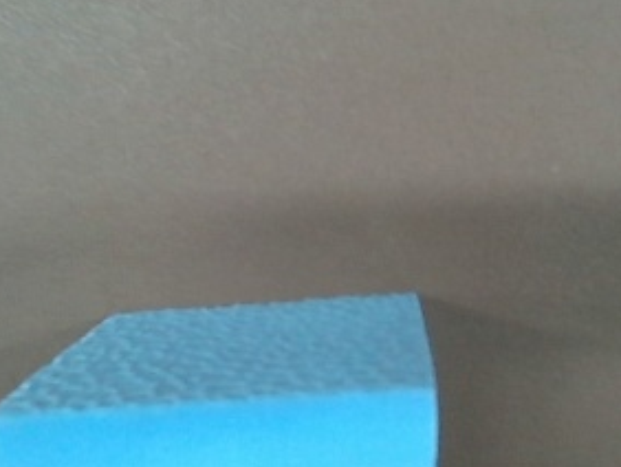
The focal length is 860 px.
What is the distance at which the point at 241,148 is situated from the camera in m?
0.160

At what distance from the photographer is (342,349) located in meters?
0.129

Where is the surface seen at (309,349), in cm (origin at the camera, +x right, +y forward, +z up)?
(0.0, 13.0, -1.8)

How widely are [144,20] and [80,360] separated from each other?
64 millimetres

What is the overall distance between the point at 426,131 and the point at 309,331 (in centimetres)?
4.4

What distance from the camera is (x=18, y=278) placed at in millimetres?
166

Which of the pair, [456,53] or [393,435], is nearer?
[393,435]

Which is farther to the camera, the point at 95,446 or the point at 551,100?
the point at 551,100

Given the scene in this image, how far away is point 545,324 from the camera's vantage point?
16.0cm

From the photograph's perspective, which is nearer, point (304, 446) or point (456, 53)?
point (304, 446)

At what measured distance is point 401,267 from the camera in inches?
6.31

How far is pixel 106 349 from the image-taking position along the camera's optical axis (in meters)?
0.140

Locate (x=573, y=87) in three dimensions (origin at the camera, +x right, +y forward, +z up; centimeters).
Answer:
(4.8, 15.4, 2.6)

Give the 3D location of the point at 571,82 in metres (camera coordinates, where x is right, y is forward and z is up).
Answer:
(0.047, 0.154, 0.027)

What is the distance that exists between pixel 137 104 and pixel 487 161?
0.065 m

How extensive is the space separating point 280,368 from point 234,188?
0.049m

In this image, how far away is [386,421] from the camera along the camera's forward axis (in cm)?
10.8

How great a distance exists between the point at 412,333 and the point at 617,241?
4.8 cm

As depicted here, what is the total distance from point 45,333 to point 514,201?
9.3cm

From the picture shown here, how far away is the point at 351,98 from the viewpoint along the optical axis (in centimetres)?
15.7

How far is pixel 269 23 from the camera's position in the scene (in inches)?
6.15
